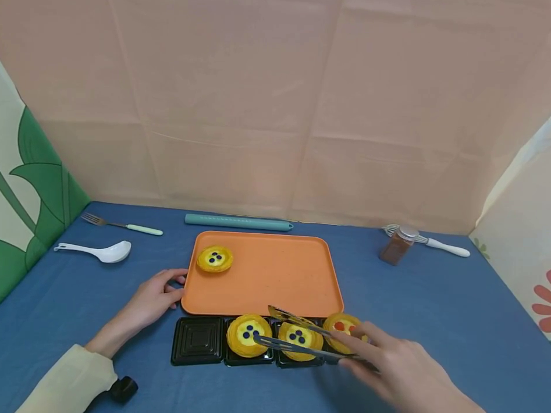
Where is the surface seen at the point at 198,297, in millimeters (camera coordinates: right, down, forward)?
(-145, 188, 514)

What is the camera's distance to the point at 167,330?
46.1cm

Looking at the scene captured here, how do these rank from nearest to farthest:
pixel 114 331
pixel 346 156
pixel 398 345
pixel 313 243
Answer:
1. pixel 398 345
2. pixel 114 331
3. pixel 346 156
4. pixel 313 243

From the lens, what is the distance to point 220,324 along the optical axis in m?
0.483

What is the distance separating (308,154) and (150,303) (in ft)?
1.397

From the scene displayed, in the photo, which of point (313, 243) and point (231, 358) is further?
point (313, 243)

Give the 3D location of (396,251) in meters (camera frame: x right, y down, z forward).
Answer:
(0.274, 0.112, 0.634)

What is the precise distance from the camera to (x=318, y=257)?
631 millimetres

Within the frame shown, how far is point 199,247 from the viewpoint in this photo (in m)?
0.594

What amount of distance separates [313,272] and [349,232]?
0.204 m

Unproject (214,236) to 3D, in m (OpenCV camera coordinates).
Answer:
(-0.137, 0.076, 0.621)

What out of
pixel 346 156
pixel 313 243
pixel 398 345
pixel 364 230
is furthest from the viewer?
pixel 364 230

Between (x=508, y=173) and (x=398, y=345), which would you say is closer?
(x=398, y=345)

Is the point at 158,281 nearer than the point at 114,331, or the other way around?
the point at 114,331

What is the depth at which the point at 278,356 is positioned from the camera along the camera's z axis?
44.8cm

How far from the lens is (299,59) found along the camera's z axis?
0.449 m

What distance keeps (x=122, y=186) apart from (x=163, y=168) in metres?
0.125

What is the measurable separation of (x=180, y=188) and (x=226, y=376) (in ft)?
1.436

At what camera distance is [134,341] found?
0.440 metres

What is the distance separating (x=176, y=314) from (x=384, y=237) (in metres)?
0.531

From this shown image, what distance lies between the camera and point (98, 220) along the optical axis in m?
0.641

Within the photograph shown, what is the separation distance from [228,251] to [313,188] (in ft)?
0.835

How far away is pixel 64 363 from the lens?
0.329 metres
